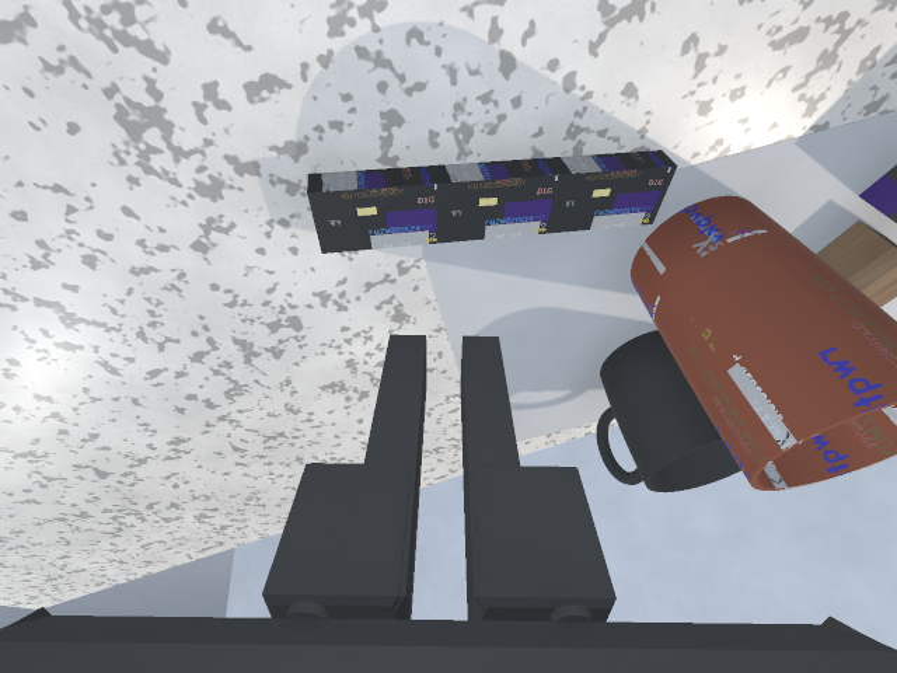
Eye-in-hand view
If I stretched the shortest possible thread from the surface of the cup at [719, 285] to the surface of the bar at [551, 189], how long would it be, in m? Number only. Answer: 0.02
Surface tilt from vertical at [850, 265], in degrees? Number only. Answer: 0
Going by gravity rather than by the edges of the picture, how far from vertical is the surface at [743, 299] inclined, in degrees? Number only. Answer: 2
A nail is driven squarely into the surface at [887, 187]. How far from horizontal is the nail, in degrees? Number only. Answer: 0
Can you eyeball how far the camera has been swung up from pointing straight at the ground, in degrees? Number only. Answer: 50
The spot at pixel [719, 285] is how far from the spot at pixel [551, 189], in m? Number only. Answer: 0.10
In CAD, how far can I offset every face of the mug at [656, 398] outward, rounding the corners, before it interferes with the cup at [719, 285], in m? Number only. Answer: 0.03
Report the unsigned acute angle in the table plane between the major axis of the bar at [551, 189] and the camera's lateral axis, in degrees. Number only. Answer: 1
